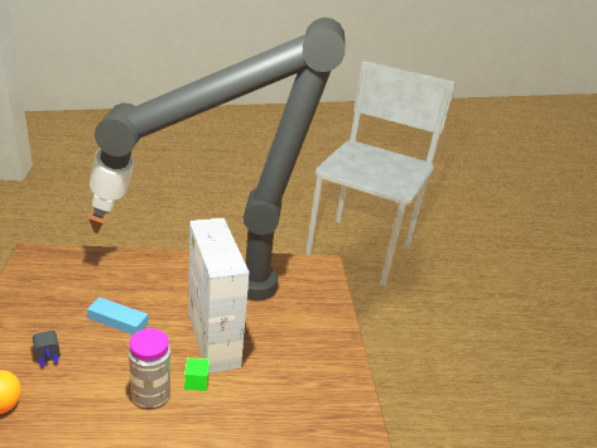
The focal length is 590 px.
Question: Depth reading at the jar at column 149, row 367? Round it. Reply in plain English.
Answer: The jar at column 149, row 367 sits 0.86 m from the camera.

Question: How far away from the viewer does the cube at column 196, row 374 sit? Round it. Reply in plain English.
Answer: The distance from the camera to the cube at column 196, row 374 is 0.93 m.

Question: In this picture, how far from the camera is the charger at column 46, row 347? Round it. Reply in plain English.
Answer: The camera sees the charger at column 46, row 347 at a depth of 0.95 m.

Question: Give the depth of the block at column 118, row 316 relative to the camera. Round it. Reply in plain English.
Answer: From the lens, the block at column 118, row 316 is about 1.04 m away.

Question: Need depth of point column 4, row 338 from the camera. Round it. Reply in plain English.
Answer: The distance from the camera to point column 4, row 338 is 0.99 m.

